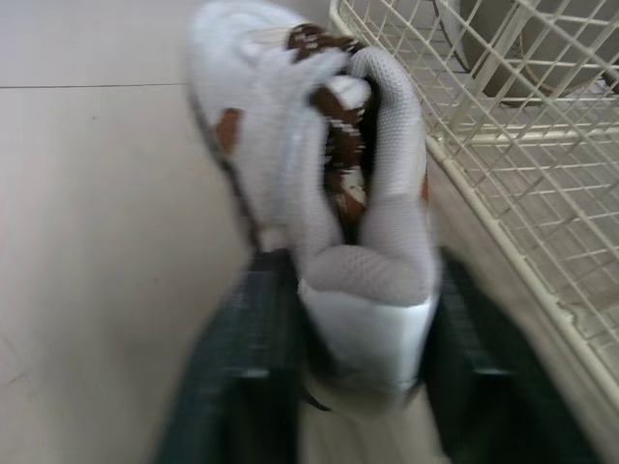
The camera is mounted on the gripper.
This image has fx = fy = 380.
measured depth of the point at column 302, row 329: 6.7 cm
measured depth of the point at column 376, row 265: 6.3 cm
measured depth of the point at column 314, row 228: 7.3 cm
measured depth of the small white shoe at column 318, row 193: 7.5 cm
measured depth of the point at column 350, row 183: 8.1 cm
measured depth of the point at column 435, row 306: 6.6 cm
